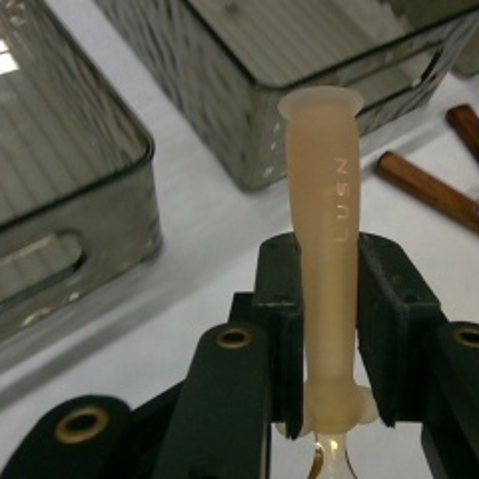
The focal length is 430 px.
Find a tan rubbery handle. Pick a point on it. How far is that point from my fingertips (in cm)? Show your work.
Where the fingertips would meet: pixel (330, 264), depth ~ 11.2 cm
Tan rubbery handle: pixel (318, 108), depth ~ 9.5 cm
Forward = object depth - fingertip depth = 9.5 - 11.2 = -1.7 cm
Right of the fingertips ~ -0.4 cm
Down from the fingertips ~ -3.5 cm
Straight-line distance = sqrt(forward**2 + right**2 + down**2) = sqrt((-1.7)**2 + (-0.4)**2 + (-3.5)**2) = 3.9 cm
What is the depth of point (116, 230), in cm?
16.1
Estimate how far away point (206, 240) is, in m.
0.214
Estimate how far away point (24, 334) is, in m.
0.180
